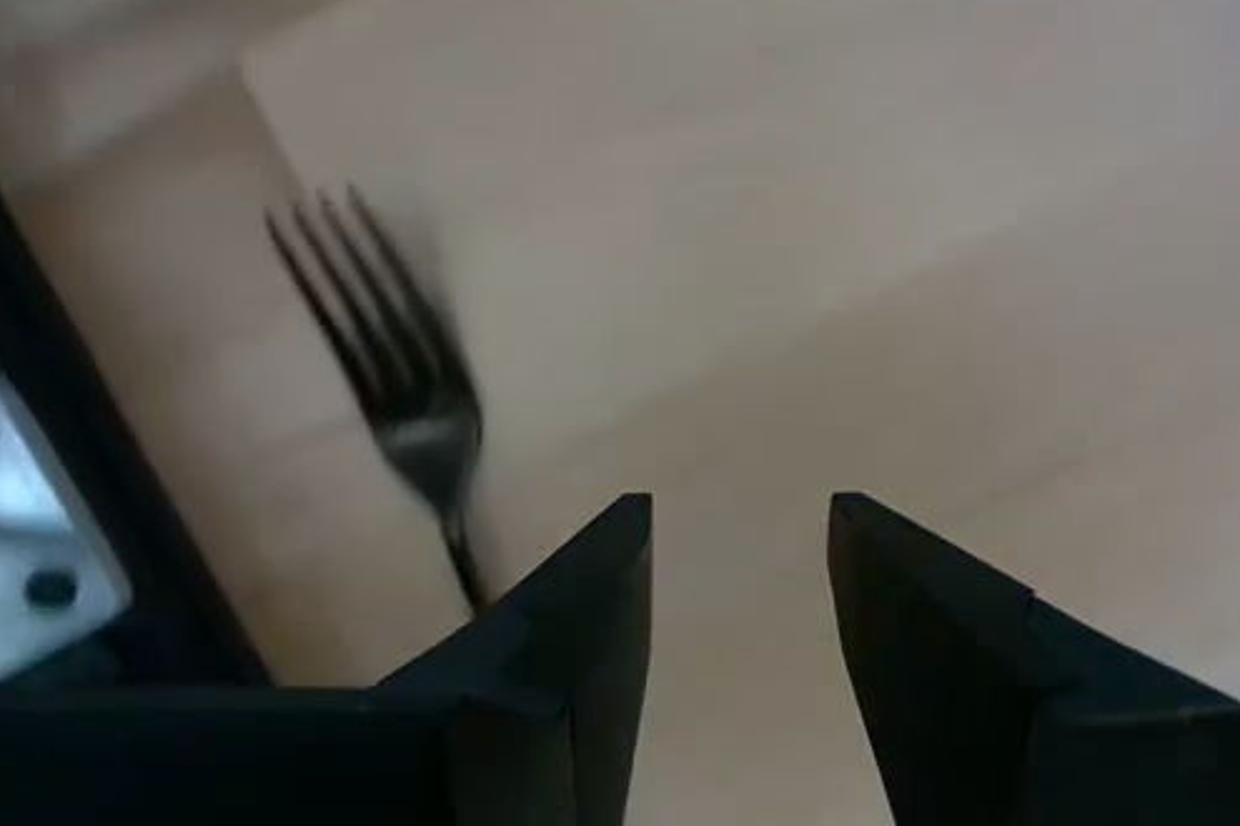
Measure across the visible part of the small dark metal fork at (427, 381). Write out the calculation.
Real size: about 2.3 cm
Edge pixels: (364, 415), (466, 361)
Apparent size = sqrt((466 - 364)^2 + (415 - 361)^2) = 115 px
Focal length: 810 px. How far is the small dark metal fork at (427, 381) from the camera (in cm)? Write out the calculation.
Distance from the camera = focal length * real size / apparent size = 810 * 2.3 / 115 = 16.2 cm
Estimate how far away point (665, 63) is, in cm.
14.8
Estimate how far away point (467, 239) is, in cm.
15.6
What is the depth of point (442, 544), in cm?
16.6
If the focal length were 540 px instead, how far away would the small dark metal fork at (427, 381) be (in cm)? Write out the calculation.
Distance from the camera = focal length * real size / apparent size = 540 * 2.3 / 115 = 10.8 cm
